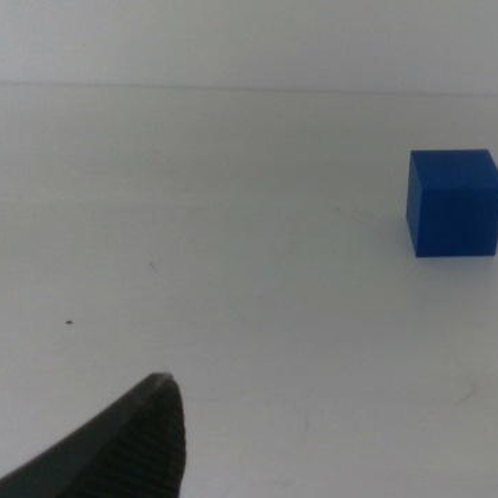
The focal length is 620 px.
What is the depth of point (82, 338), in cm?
33.6
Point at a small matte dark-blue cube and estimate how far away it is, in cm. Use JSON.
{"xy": [454, 202], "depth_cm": 37.5}
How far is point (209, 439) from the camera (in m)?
0.284
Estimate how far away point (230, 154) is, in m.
0.513
